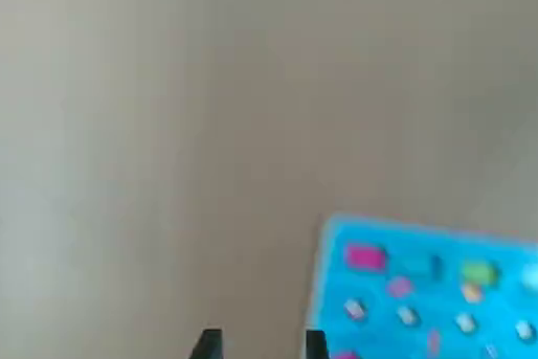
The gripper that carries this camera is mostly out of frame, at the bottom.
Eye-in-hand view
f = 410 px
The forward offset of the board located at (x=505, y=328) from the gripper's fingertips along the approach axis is 9.8 cm.
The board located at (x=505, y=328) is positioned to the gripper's right.
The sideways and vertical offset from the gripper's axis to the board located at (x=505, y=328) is 14.4 cm right and 3.0 cm down.
